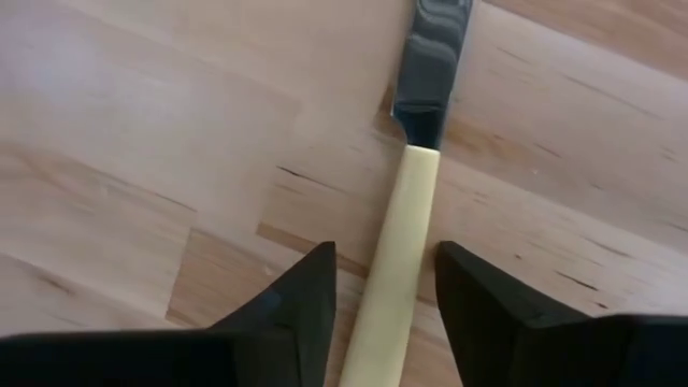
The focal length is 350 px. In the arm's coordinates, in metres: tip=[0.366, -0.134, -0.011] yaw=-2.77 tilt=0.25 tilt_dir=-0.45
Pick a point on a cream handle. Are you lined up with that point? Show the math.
Cream handle: at (376, 354)
Where the gripper would land: (383, 253)
Gap right in the image ≈ 0.000 m
Gap up in the image ≈ -0.024 m
Image right, in the arm's axes = (cos(yaw), sin(yaw)) = (cos(-2.77), sin(-2.77)) = (-0.932, -0.363)
Image up, in the arm's axes = (-sin(yaw), cos(yaw)) = (0.363, -0.932)
Move = gap right * image right + gap up * image up = 0.000 * (-0.932, -0.363) + (-0.024) * (0.363, -0.932) = (-0.009, 0.022) m
Target = tip + move = (0.366, -0.134) + (-0.009, 0.022) = (0.357, -0.112) m
Length of the move = sqrt((-0.009)^2 + 0.022^2) = 0.024 m
Lined up (within 0.02 m)? 0.024 >= 0.02, so no
